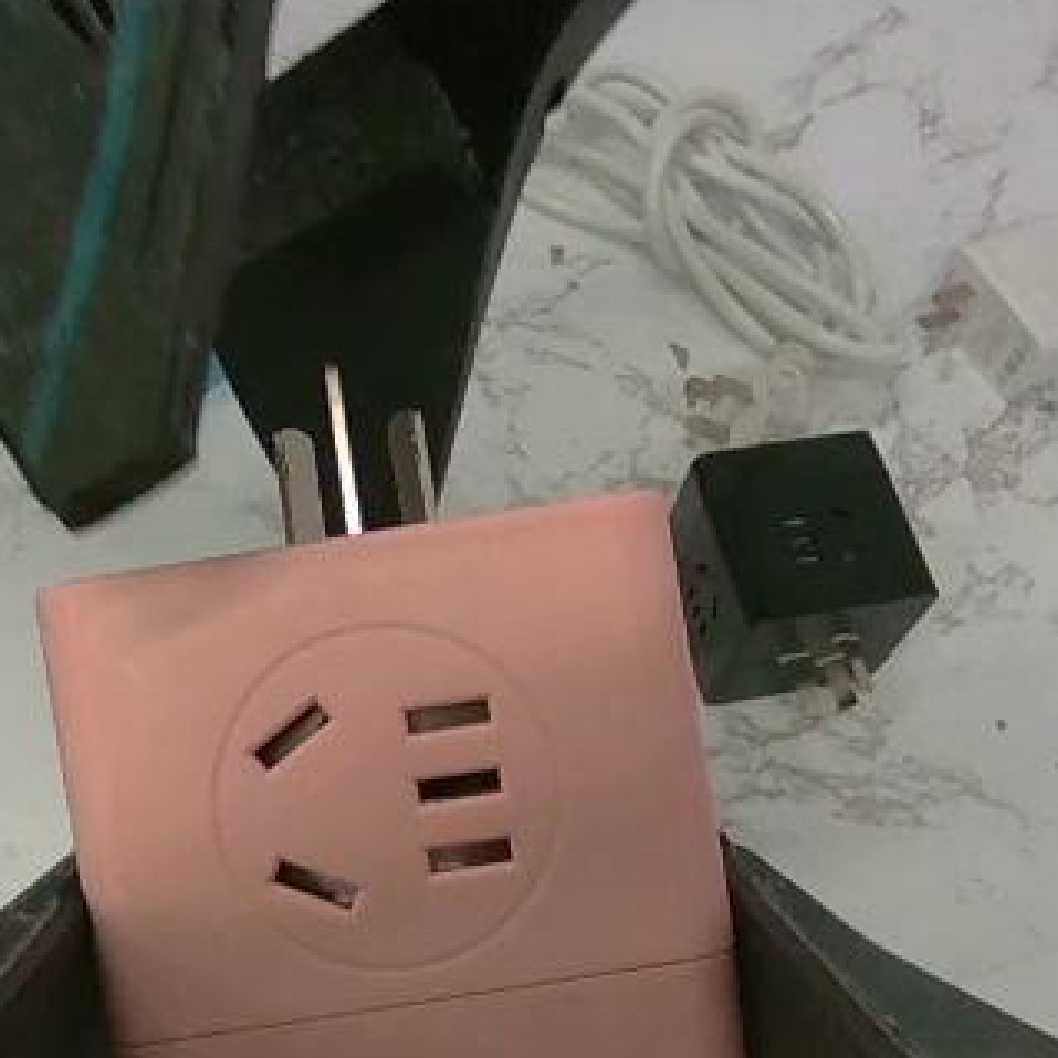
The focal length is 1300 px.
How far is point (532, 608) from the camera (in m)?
0.116
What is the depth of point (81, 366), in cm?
10.2
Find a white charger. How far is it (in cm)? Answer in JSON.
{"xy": [1049, 296], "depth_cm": 45.9}
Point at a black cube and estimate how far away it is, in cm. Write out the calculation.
Pixel: (800, 562)
Opposite edges: (785, 443), (823, 689)
Size in pixels = √((823 − 785)² + (689 − 443)²) = 249 px
Actual size ≈ 7.8 cm
Distance from the camera = focal length × actual size / size in pixels = 1300 × 7.8 / 249 = 40.7 cm
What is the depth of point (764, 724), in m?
0.415
